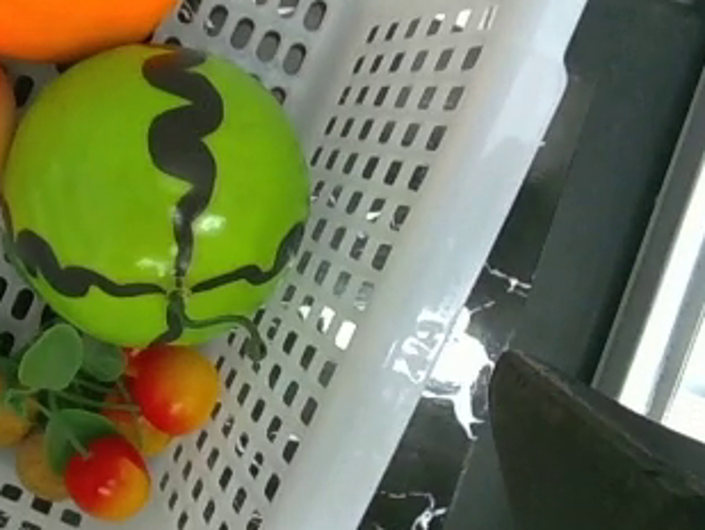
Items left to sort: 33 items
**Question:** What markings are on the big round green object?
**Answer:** Wavy black stripes

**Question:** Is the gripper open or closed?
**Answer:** It can't be determined, because only one dark piece that may be a gripper finger is in view.

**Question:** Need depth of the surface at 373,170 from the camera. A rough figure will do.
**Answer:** 24 cm.

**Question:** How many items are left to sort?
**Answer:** There are 33 items left to sort.

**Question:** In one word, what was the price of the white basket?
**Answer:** Unknown

